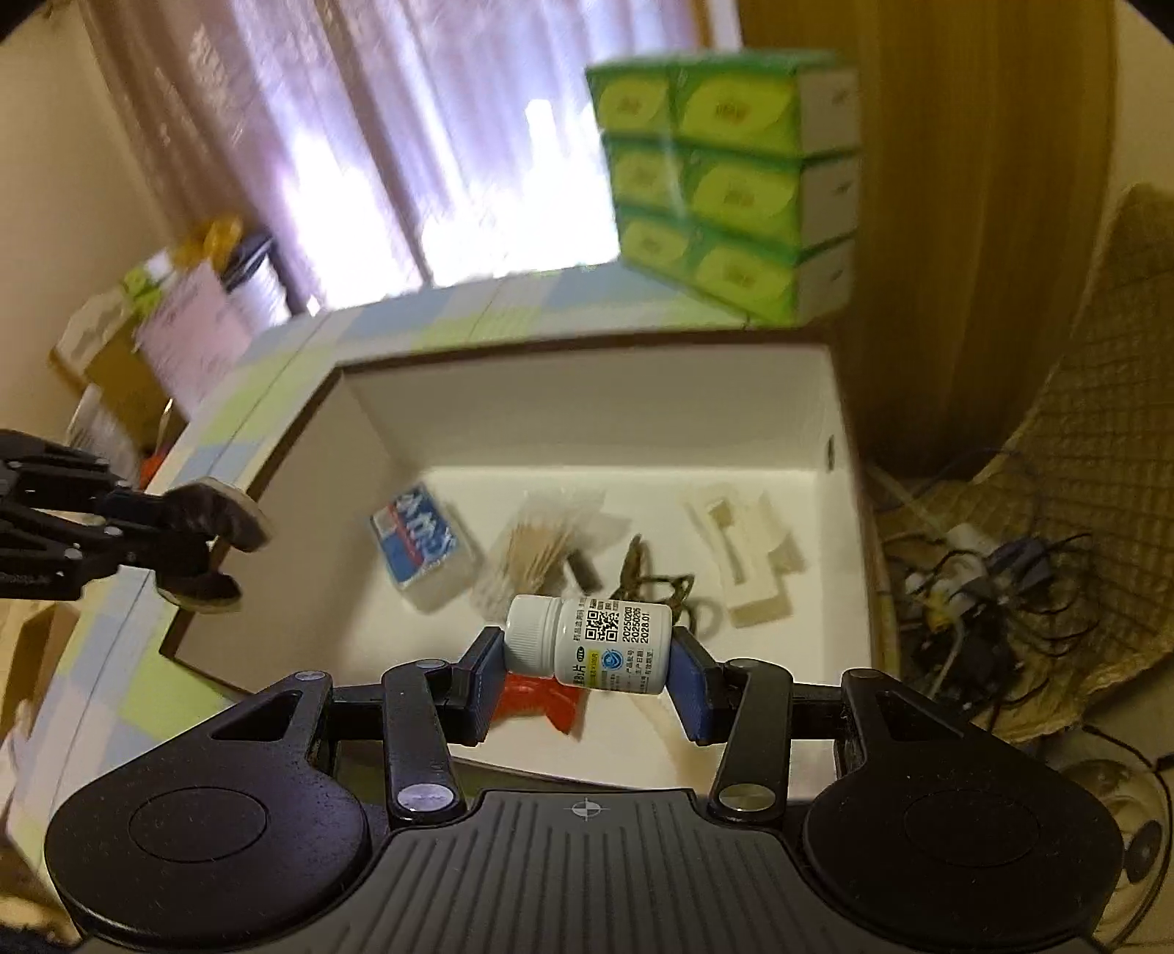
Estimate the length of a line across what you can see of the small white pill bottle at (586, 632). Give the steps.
Real size ≈ 2.4 cm
Endpoints: (582, 688), (590, 596)
Size in the image = √((590 - 582)² + (688 - 596)²) = 92 px
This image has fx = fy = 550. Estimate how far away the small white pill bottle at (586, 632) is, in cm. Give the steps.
Depth = focal length · real size / size in the image = 550 · 2.4 / 92 = 14.3 cm
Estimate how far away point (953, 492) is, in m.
0.688
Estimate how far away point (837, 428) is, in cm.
25.6
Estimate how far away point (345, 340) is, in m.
0.651
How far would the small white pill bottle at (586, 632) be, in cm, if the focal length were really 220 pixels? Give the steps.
Depth = focal length · real size / size in the image = 220 · 2.4 / 92 = 5.7 cm
